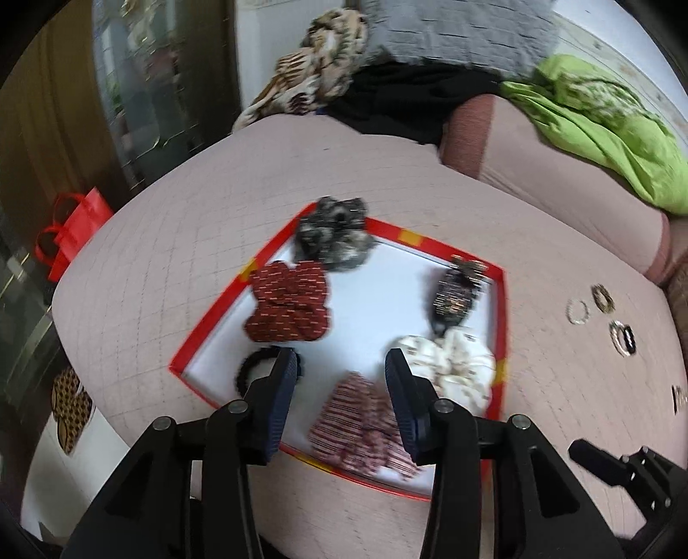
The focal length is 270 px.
Q1. the depth at the red-rimmed white tray at x=501, y=310? A rough figure will do.
A1. Approximately 0.25 metres

Q2. What is the depth value of the plaid scrunchie at x=361, y=425? A rough figure will do.
A2. Approximately 0.16 metres

Q3. Please determine whether the beaded hair clip at x=455, y=295 is closer to the camera than the pink bolster at x=537, y=145. True or false?
A3. True

Q4. Could you estimate how far pixel x=171, y=318 is from the camera? A rough figure will do.
A4. Approximately 0.24 metres

Q5. Under 0.5 metres from the camera, the grey scrunchie at x=333, y=237? True or false?
A5. True

Q6. Report the depth value at the red dotted scrunchie at x=288, y=308. A rough figure will do.
A6. Approximately 0.22 metres

